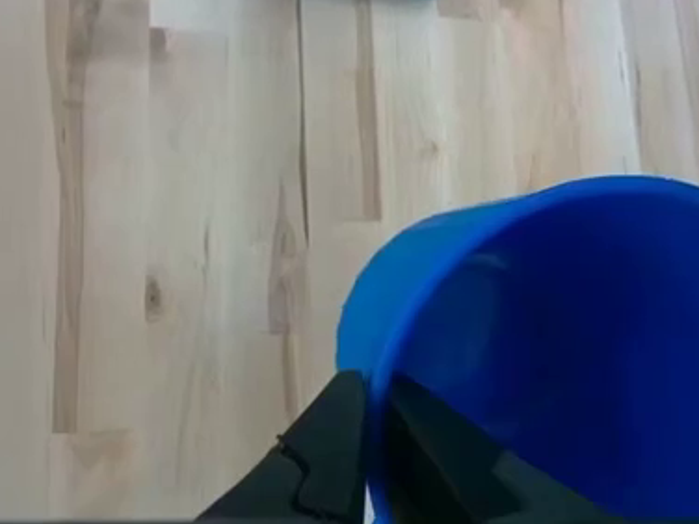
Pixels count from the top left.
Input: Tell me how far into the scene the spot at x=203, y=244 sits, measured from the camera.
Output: 0.32 meters
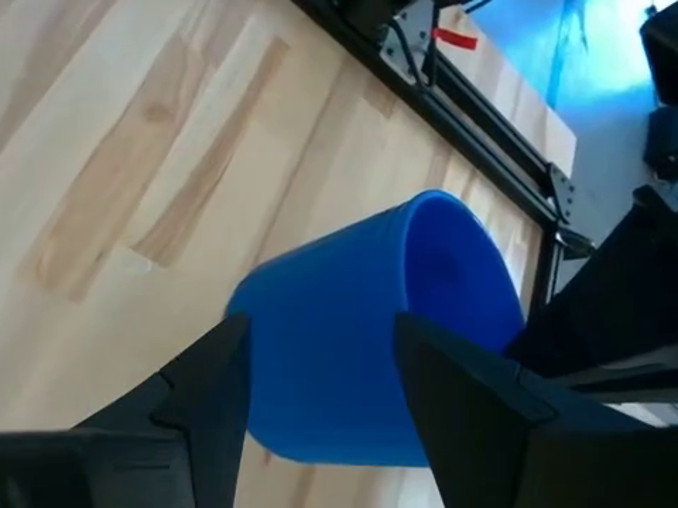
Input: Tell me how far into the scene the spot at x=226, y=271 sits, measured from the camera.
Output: 0.35 meters
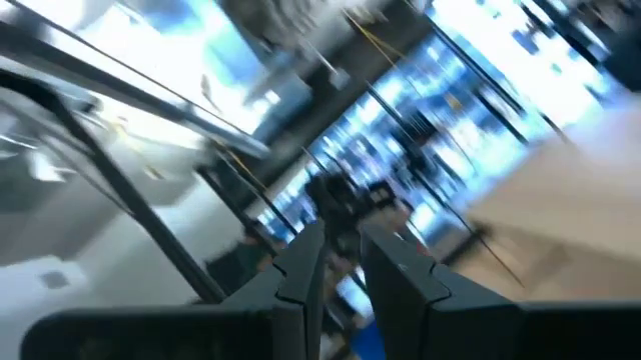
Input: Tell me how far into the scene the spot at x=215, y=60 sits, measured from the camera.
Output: 3.48 meters
